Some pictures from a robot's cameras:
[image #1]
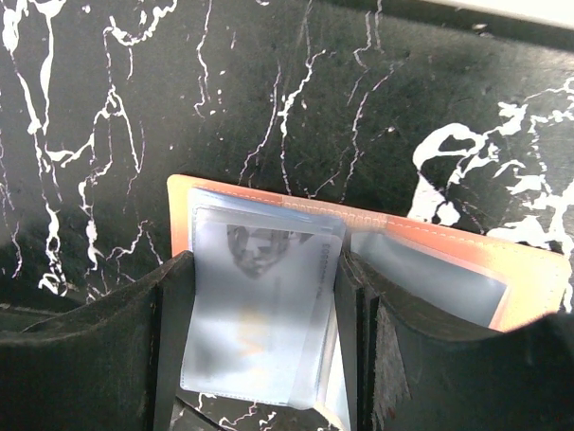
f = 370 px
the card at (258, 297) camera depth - 15 cm
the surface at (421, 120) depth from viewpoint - 12 cm
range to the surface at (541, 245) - 12 cm
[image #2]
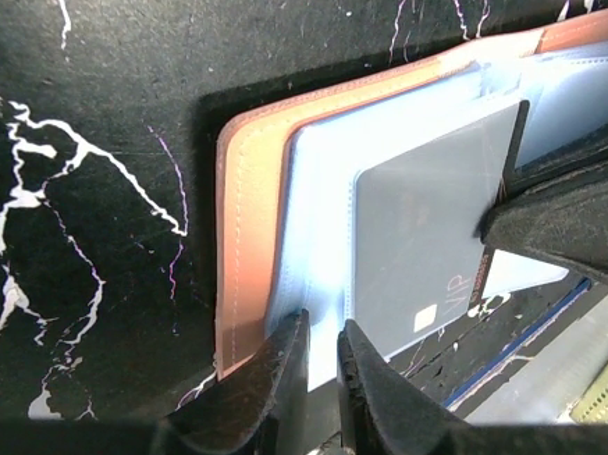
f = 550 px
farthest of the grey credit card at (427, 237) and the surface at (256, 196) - The grey credit card at (427, 237)
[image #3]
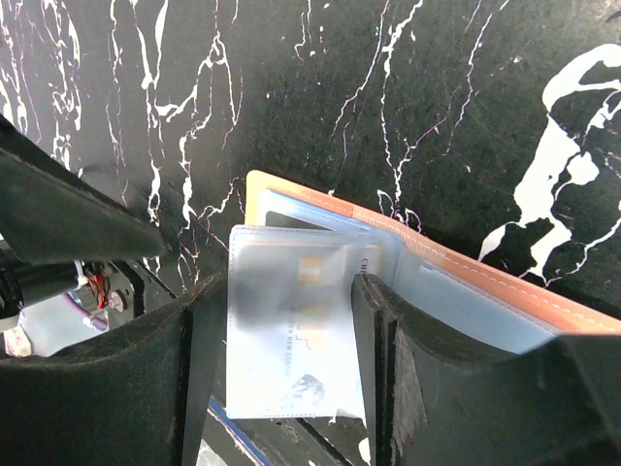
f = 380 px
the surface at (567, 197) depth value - 11 cm
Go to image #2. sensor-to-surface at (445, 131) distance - 13 cm
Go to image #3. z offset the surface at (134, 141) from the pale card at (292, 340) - 9 cm
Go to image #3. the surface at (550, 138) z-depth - 11 cm
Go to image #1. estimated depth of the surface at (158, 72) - 16 cm
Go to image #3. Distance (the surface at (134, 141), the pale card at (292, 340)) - 18 cm
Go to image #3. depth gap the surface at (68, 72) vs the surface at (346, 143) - 13 cm
